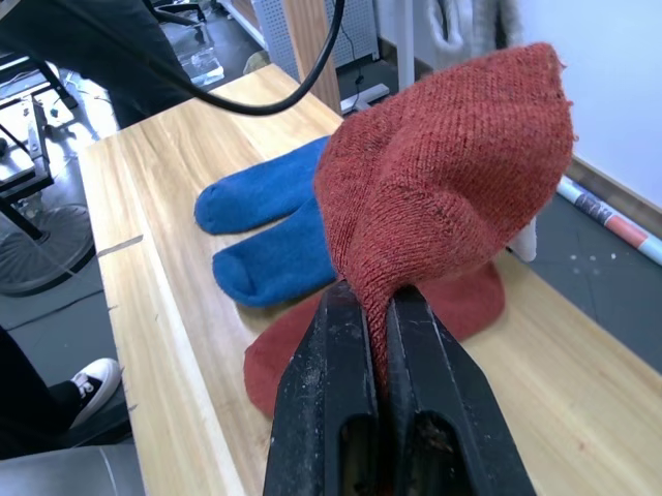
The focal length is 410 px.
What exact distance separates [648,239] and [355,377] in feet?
4.329

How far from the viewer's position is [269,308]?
30.7cm

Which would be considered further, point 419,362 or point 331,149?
point 331,149

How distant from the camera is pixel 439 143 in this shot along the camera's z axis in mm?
85

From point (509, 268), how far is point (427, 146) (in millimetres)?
240

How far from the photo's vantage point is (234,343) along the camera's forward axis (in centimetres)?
29.3

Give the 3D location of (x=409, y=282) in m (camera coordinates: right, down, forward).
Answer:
(0.016, 0.007, 0.081)

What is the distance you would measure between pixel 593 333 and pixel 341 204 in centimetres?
23.9

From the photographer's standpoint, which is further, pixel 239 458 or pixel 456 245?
pixel 239 458

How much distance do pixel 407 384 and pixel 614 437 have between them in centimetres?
23.4

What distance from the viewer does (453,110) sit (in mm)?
90

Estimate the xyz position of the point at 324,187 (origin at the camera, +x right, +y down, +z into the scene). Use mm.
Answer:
(-2, -16, 115)

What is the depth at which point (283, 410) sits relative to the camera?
0.201ft

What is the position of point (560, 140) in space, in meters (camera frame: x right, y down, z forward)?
(0.050, -0.023, 0.086)

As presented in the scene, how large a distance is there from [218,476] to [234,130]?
370mm

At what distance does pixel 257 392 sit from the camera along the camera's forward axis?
249 millimetres

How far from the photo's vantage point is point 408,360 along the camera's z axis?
2.52 inches

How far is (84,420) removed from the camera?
0.902m

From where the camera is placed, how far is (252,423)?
25.3 cm

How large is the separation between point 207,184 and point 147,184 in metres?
0.073

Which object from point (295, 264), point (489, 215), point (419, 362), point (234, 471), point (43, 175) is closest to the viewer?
point (419, 362)

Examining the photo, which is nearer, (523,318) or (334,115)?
(523,318)

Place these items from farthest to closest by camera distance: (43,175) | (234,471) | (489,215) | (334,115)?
(43,175)
(334,115)
(234,471)
(489,215)
